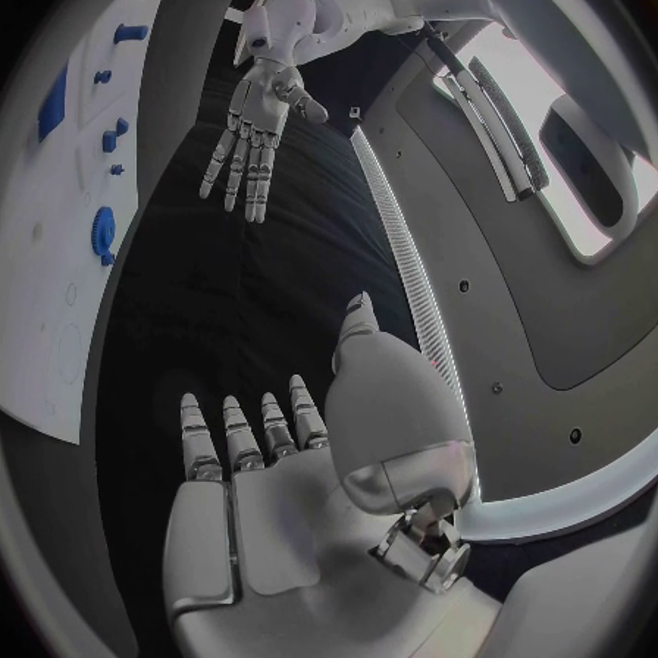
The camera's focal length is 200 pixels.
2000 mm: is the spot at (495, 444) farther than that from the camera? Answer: No.
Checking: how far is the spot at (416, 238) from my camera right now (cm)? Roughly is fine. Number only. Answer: 153
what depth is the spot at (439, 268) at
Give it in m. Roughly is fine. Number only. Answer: 1.35
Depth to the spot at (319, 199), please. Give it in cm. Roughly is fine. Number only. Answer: 125
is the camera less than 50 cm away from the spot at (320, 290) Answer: No.
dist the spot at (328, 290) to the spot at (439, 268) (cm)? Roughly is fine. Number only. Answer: 95
